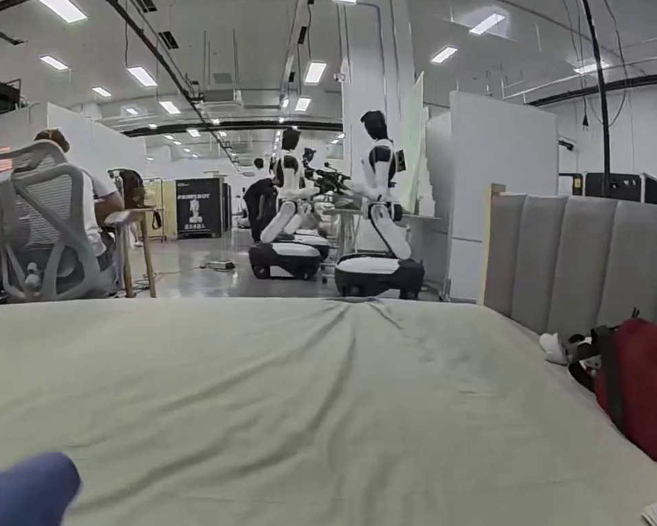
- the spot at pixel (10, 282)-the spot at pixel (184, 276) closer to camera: The spot at pixel (10, 282)
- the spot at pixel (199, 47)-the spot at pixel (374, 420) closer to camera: The spot at pixel (374, 420)
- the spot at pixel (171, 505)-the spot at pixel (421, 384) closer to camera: The spot at pixel (171, 505)
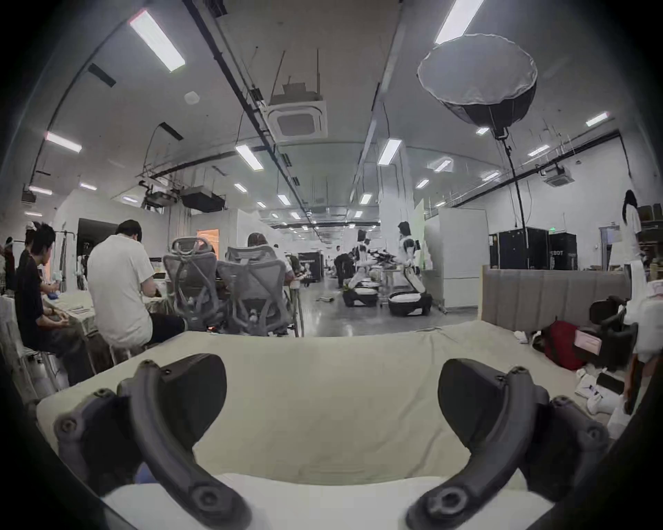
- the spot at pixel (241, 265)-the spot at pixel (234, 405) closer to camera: The spot at pixel (234, 405)
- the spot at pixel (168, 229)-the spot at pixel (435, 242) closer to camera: The spot at pixel (435, 242)
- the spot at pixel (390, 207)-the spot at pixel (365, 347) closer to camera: The spot at pixel (365, 347)
